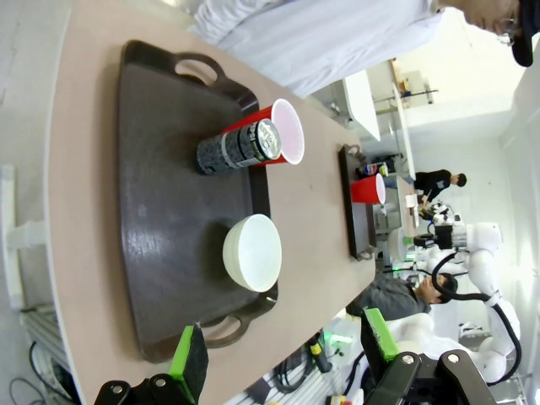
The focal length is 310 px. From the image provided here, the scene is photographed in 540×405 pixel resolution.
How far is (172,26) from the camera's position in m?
0.40

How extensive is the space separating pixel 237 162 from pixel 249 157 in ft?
0.07

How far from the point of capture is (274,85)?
65.5cm

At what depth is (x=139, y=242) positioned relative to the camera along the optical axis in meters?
0.33

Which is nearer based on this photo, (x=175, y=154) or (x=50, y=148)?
(x=50, y=148)

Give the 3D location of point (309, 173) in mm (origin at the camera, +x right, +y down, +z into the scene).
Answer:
(98, -84, 756)

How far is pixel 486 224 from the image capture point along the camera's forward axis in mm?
825

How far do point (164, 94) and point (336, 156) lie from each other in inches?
26.89

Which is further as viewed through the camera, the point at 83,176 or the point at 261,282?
the point at 261,282

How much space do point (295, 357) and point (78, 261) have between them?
0.76m

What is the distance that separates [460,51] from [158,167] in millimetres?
4554

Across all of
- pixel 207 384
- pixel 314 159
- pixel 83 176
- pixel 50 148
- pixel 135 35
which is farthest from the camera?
pixel 314 159

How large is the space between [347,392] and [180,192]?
1.23m

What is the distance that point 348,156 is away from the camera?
102.2cm

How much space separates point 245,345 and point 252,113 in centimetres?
40.1

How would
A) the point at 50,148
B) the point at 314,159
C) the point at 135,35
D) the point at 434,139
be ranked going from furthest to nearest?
the point at 434,139
the point at 314,159
the point at 135,35
the point at 50,148

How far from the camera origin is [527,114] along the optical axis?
2760mm

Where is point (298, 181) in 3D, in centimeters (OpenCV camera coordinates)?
(6.5, -5.8, 69.4)

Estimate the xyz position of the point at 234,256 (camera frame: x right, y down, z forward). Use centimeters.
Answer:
(-4.6, 6.5, 39.4)

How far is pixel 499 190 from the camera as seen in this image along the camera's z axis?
3.84 metres

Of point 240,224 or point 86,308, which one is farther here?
point 240,224

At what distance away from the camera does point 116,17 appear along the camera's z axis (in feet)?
1.02

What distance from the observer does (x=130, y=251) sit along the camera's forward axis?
0.31 metres
